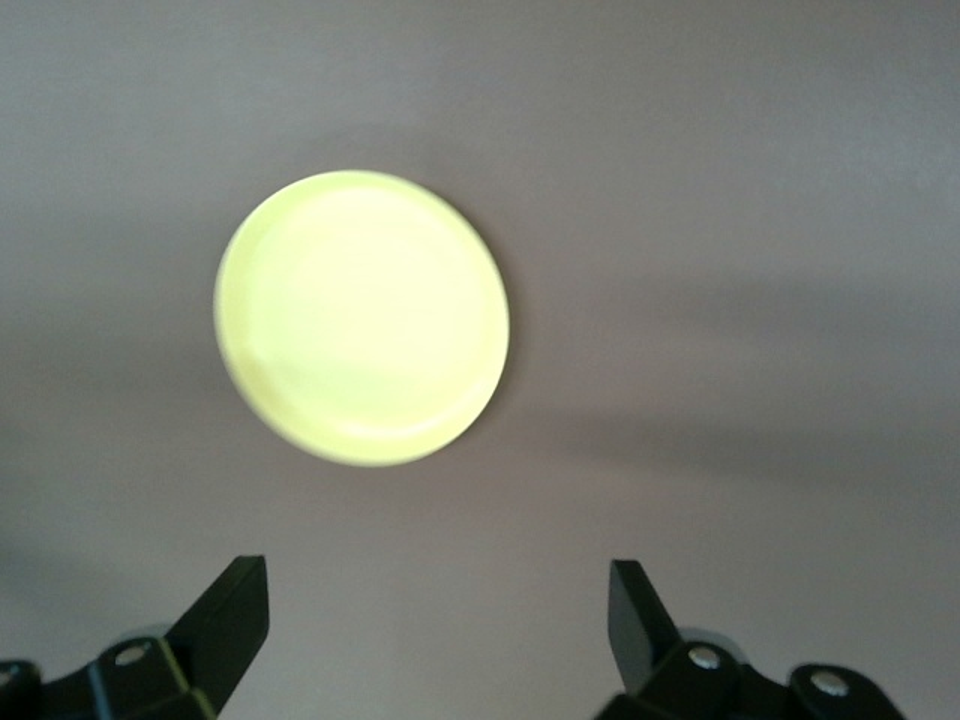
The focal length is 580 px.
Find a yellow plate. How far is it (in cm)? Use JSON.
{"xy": [362, 315], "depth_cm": 37.2}
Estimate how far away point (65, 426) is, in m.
0.426
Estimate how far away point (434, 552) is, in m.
0.418
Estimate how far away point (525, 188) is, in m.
0.342
